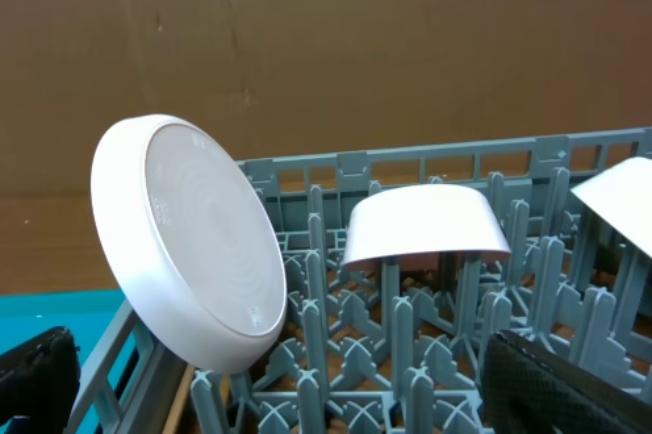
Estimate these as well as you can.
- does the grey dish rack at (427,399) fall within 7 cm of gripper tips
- nope
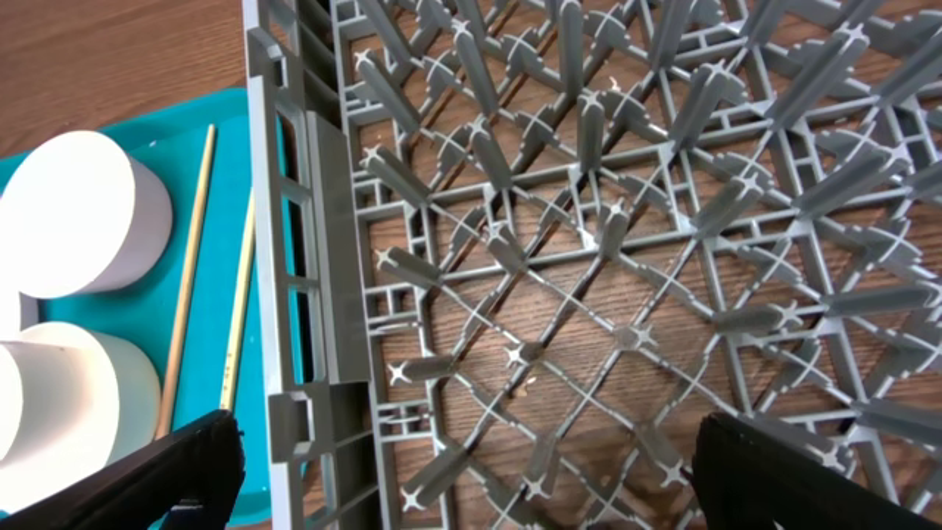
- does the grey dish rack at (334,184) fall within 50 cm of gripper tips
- yep
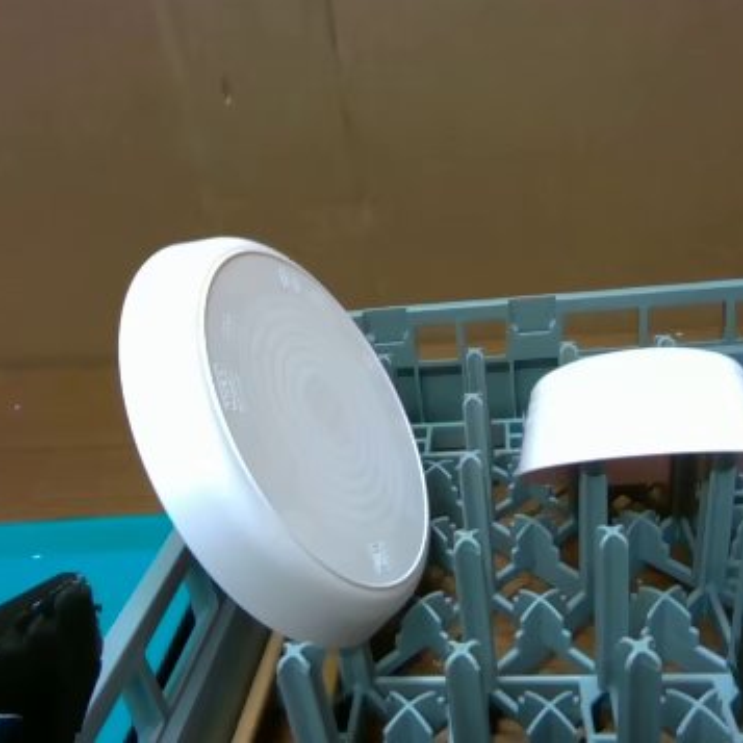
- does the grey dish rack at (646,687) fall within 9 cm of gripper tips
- nope
